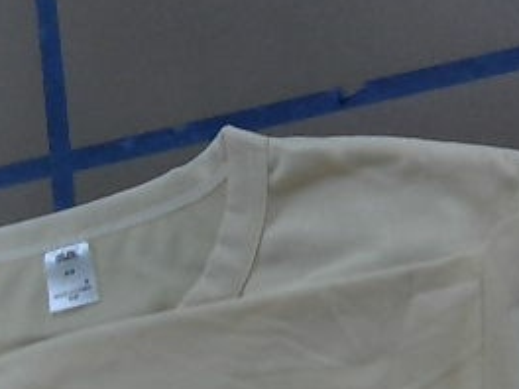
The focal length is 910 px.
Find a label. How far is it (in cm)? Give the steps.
Position in the image: (69, 268)
Edge pixels: (64, 247), (75, 307)
Span in pixels = sqrt((75 - 64)**2 + (307 - 247)**2) = 61 px
True span ~ 2.6 cm
Depth = focal length * true span / span in pixels = 910 * 2.6 / 61 = 38.8 cm
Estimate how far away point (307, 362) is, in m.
0.350
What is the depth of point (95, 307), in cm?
37.3
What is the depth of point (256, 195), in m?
0.371
